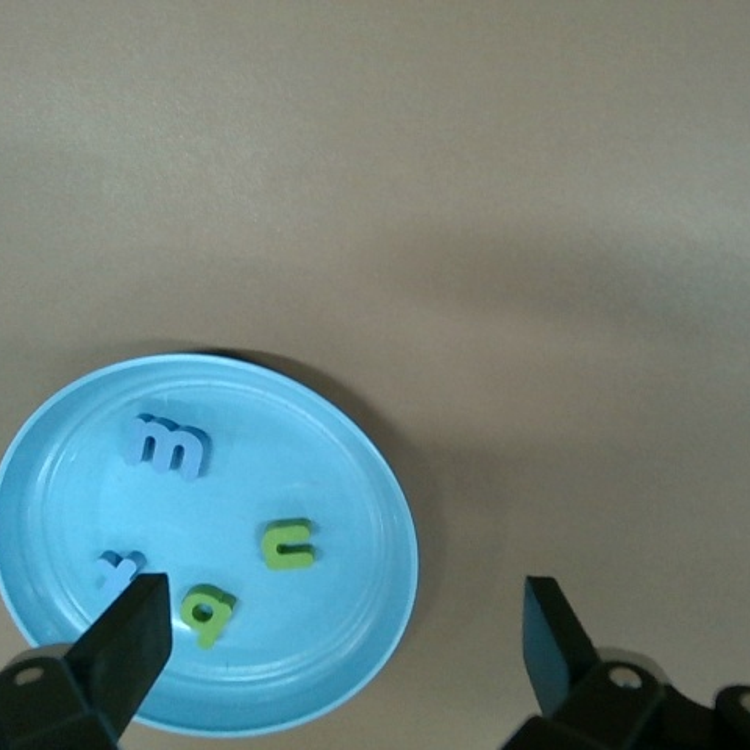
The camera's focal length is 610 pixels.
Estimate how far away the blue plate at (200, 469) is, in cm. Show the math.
True span ≈ 19.7 cm
Edges: (31, 417), (381, 665)
Apparent span = √((381 - 31)² + (665 - 417)²) = 429 px
Distance from the camera = focal length · true span / apparent span = 610 · 19.7 / 429 = 28.0 cm
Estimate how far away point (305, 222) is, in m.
0.264
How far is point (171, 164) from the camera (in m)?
0.258
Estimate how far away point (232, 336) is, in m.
0.278
